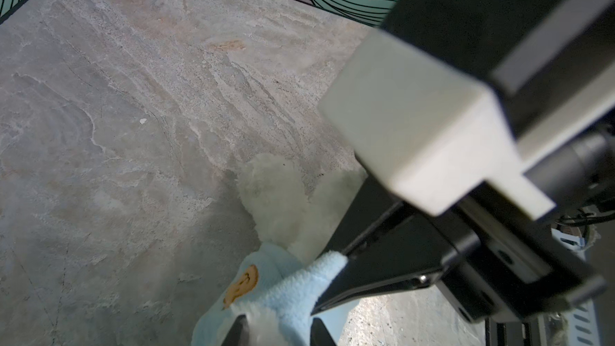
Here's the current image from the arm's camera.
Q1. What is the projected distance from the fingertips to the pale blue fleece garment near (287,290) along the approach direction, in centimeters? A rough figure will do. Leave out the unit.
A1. 2

